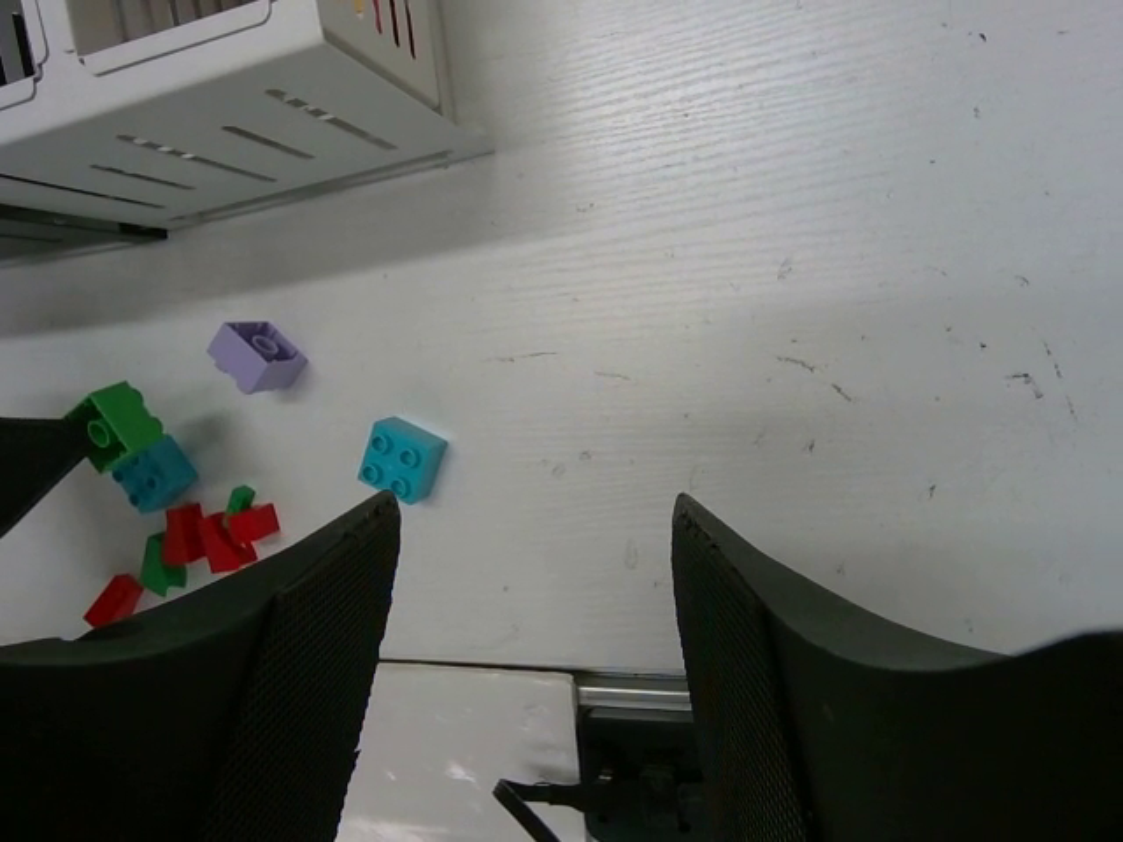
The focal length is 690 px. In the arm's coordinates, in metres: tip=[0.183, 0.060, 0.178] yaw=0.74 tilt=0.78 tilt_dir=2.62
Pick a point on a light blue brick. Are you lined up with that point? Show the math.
Light blue brick: pixel (404, 455)
Spot straight below the gripper: (657, 414)
Gap right in the image ≈ -0.117 m
Gap up in the image ≈ -0.022 m
Image right, in the arm's axes = (cos(yaw), sin(yaw)) = (cos(0.74), sin(0.74)) = (0.738, 0.674)
Image up, in the arm's axes = (-sin(yaw), cos(yaw)) = (-0.674, 0.738)
Move = gap right * image right + gap up * image up = -0.117 * (0.738, 0.674) + (-0.022) * (-0.674, 0.738) = (-0.072, -0.095) m
New position = tip + move = (0.183, 0.060) + (-0.072, -0.095) = (0.111, -0.035) m
Length of the move = sqrt((-0.072)^2 + (-0.095)^2) = 0.119 m
Lined up (within 0.02 m)? 0.119 >= 0.02, so no
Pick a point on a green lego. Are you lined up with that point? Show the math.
Green lego: pixel (114, 416)
Spot straight below the gripper: (657, 414)
Gap right in the image ≈ -0.236 m
Gap up in the image ≈ -0.002 m
Image right, in the arm's axes = (cos(yaw), sin(yaw)) = (cos(0.74), sin(0.74)) = (0.738, 0.674)
Image up, in the arm's axes = (-sin(yaw), cos(yaw)) = (-0.674, 0.738)
Move = gap right * image right + gap up * image up = -0.236 * (0.738, 0.674) + (-0.002) * (-0.674, 0.738) = (-0.173, -0.161) m
New position = tip + move = (0.183, 0.060) + (-0.173, -0.161) = (0.010, -0.101) m
Length of the move = sqrt((-0.173)^2 + (-0.161)^2) = 0.236 m
Lined up (within 0.02 m)? 0.236 >= 0.02, so no
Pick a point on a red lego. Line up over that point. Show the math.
Red lego: pixel (118, 600)
Spot straight below the gripper: (657, 414)
Gap right in the image ≈ -0.317 m
Gap up in the image ≈ -0.125 m
Image right, in the arm's axes = (cos(yaw), sin(yaw)) = (cos(0.74), sin(0.74)) = (0.738, 0.674)
Image up, in the arm's axes = (-sin(yaw), cos(yaw)) = (-0.674, 0.738)
Move = gap right * image right + gap up * image up = -0.317 * (0.738, 0.674) + (-0.125) * (-0.674, 0.738) = (-0.150, -0.306) m
New position = tip + move = (0.183, 0.060) + (-0.150, -0.306) = (0.033, -0.246) m
Length of the move = sqrt((-0.150)^2 + (-0.306)^2) = 0.341 m
Lined up to begin with (within 0.02 m)? 0.341 >= 0.02, so no
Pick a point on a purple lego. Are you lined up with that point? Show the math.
Purple lego: pixel (251, 351)
Spot straight below the gripper: (657, 414)
Gap right in the image ≈ -0.191 m
Gap up in the image ≈ 0.027 m
Image right, in the arm's axes = (cos(yaw), sin(yaw)) = (cos(0.74), sin(0.74)) = (0.738, 0.674)
Image up, in the arm's axes = (-sin(yaw), cos(yaw)) = (-0.674, 0.738)
Move = gap right * image right + gap up * image up = -0.191 * (0.738, 0.674) + 0.027 * (-0.674, 0.738) = (-0.159, -0.109) m
New position = tip + move = (0.183, 0.060) + (-0.159, -0.109) = (0.024, -0.049) m
Length of the move = sqrt((-0.159)^2 + (-0.109)^2) = 0.193 m
Lined up (within 0.02 m)? 0.193 >= 0.02, so no
